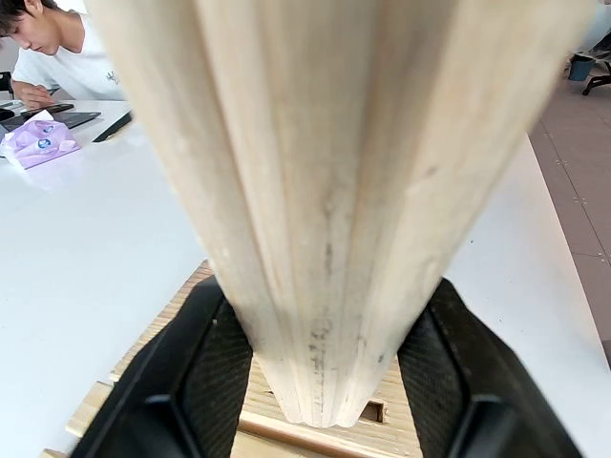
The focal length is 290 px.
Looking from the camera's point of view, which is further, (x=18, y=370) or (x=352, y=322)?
(x=18, y=370)

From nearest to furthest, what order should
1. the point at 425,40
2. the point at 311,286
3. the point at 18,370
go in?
the point at 425,40
the point at 311,286
the point at 18,370

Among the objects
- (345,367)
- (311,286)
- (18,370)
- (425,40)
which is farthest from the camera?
(18,370)

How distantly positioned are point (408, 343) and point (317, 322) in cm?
2.6

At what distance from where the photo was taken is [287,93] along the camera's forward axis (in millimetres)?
34

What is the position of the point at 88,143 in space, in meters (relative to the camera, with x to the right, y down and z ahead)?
(-0.535, -0.245, 0.685)

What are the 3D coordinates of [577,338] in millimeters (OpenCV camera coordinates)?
(225, 78, 247)

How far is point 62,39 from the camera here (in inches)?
33.39

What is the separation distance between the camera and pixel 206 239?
5.4 centimetres

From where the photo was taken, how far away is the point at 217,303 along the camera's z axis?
0.217ft

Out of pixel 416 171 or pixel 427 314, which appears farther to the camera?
pixel 427 314

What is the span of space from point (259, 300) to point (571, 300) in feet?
1.100

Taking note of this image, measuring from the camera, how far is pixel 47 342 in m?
0.276

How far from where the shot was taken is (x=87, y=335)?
279 mm

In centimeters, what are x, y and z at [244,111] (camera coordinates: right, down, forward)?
(-0.9, -1.7, 3.6)

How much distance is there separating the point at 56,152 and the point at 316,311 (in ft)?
2.684

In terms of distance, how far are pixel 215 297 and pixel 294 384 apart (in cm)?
4.2

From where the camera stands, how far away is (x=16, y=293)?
0.328 metres

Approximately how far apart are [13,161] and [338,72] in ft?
2.845

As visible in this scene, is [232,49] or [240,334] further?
[240,334]

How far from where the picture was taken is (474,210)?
4.7cm

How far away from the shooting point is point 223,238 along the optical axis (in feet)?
0.170

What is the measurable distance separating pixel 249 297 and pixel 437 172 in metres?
0.043
